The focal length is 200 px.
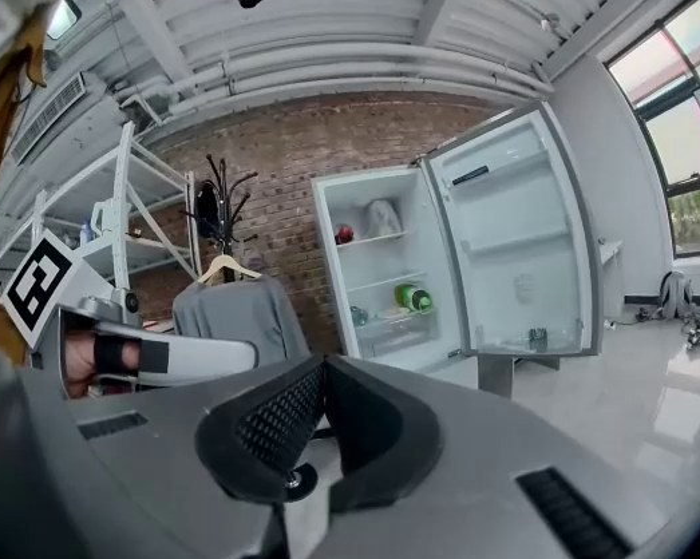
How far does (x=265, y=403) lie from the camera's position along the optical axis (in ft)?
0.201

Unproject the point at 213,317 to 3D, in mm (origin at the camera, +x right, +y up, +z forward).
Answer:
(-523, -158, 679)

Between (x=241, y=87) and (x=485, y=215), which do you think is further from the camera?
(x=241, y=87)

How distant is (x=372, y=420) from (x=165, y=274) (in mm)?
1654

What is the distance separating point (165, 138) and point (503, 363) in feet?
9.414

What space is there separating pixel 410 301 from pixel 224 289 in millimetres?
818

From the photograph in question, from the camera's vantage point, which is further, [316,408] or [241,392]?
[316,408]

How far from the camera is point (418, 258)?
3.295 feet

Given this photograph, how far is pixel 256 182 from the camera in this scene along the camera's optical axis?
3.976 ft

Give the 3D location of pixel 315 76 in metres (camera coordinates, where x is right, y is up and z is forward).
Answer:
(-0.211, 1.458, 1.041)

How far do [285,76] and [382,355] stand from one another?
6.022ft

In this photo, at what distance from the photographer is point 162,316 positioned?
3.593ft

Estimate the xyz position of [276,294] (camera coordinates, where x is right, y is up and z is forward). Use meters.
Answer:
(-0.305, -0.067, 0.808)

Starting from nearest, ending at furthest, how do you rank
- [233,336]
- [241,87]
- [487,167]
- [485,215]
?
[487,167] → [485,215] → [233,336] → [241,87]

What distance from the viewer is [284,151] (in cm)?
124.0

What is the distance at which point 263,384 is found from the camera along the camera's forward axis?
0.231 ft

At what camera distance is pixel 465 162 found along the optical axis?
1.998ft

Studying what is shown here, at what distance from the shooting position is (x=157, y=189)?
0.898 m

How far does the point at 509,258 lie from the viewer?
1.939 feet

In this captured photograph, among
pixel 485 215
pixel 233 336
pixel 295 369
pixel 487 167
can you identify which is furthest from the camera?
pixel 233 336

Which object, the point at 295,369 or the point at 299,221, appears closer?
the point at 295,369

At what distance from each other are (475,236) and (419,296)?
0.370 metres

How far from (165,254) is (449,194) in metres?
1.544
